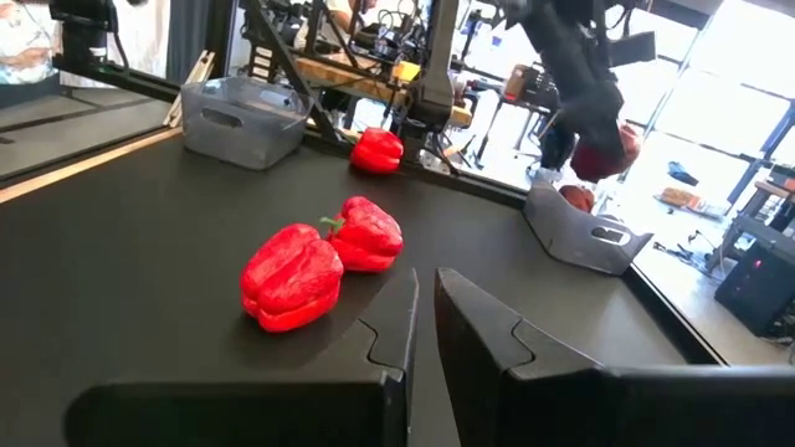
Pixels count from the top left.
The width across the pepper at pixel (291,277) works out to 7.7cm.
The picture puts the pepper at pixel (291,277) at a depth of 29.8cm.
